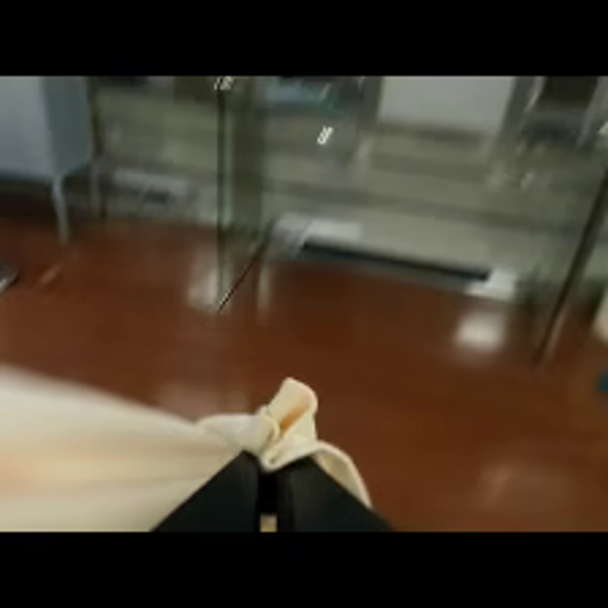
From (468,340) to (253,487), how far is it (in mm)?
1859

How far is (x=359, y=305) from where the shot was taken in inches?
81.22

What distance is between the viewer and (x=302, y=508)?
0.148 meters

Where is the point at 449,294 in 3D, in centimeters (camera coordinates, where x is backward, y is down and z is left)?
(-213.2, -14.9, -63.5)

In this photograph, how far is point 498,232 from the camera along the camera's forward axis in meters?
2.104

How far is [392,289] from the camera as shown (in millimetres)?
2156

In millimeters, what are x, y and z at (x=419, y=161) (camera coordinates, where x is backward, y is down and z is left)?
(-2054, -582, -512)

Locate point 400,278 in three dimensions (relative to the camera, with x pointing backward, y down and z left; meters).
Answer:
(-2.211, -0.212, -0.485)

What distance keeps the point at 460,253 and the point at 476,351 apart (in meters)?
0.486

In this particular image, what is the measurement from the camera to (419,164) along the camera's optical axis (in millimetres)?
2059

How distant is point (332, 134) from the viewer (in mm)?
2100

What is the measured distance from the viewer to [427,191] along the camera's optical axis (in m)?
2.107

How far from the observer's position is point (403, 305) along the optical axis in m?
2.067

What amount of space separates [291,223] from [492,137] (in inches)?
30.20

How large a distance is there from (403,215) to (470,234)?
0.240 meters

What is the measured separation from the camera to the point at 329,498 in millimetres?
149

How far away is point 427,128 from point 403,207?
29.2 cm

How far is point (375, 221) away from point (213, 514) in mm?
2196
